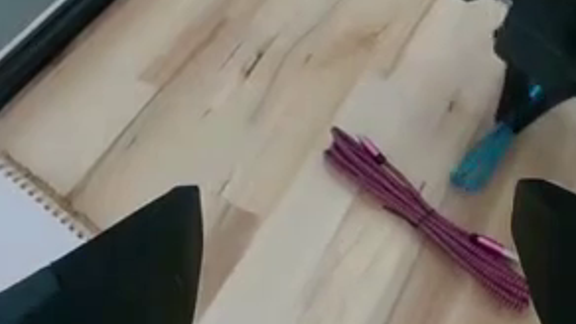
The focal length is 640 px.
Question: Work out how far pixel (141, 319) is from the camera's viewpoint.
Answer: ~7.8 cm

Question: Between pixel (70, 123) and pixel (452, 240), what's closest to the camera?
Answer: pixel (452, 240)

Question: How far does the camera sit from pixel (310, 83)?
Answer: ~50.6 cm

